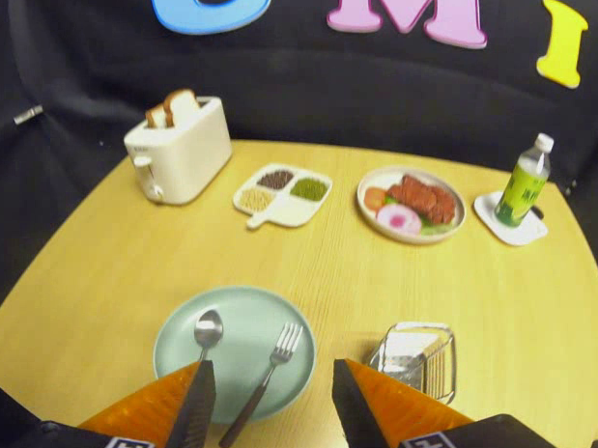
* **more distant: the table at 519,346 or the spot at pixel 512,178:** The spot at pixel 512,178.
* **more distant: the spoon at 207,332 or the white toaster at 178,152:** The white toaster.
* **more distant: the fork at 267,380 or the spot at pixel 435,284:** The spot at pixel 435,284.
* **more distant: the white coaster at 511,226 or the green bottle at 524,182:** The white coaster.
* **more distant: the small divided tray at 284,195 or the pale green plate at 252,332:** The small divided tray.
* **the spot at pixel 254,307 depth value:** 16.0 inches.
